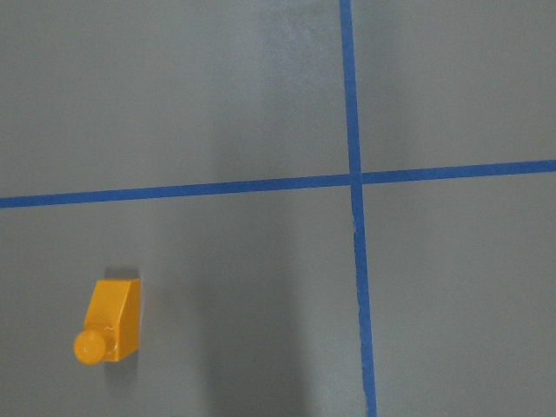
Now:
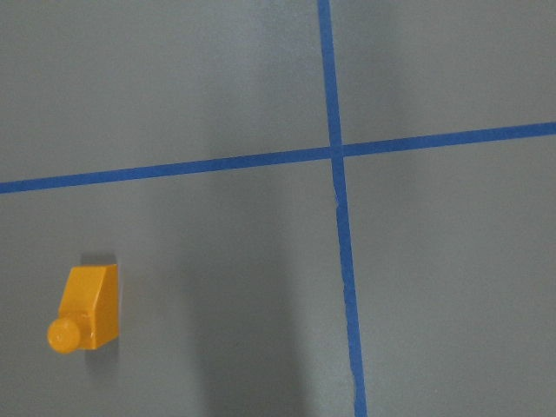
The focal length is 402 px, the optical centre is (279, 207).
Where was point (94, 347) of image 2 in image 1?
[117, 359]
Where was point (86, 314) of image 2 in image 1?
[111, 327]
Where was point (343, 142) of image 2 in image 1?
[362, 170]
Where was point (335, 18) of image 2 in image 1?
[358, 53]
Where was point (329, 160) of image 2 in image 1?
[349, 187]
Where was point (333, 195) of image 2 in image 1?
[351, 221]
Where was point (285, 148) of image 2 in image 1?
[306, 173]
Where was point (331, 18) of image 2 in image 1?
[354, 53]
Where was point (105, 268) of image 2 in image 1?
[129, 283]
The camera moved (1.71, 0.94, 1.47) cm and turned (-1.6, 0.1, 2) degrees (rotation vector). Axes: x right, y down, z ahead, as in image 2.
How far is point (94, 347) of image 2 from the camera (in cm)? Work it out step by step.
In image 1: (117, 359)
Lens distortion: small
Corrected for the turn = (117, 359) rotated by (1.6, -0.1, -2) degrees = (123, 352)
Disparity in x = 123 − 94 = 29 px
Pixels from centre = 123 − 279 = -156 px
Depth = (focal length × move right − pixels from centre × move ahead) / disparity = (402 × 1.71 − (-156) × 1.47) / 29 = (687.42 − (-229.32)) / 29 = 916.74 / 29 = 31.6 cm
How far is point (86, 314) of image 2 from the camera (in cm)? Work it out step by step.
In image 1: (111, 327)
Lens distortion: small
Corrected for the turn = (111, 327) rotated by (1.6, -0.1, -2) degrees = (116, 321)
Disparity in x = 116 − 86 = 30 px
Pixels from centre = 116 − 279 = -163 px
Depth = (focal length × move right − pixels from centre × move ahead) / disparity = (402 × 1.71 − (-163) × 1.47) / 30 = (687.42 − (-239.61)) / 30 = 927.03 / 30 = 30.9 cm
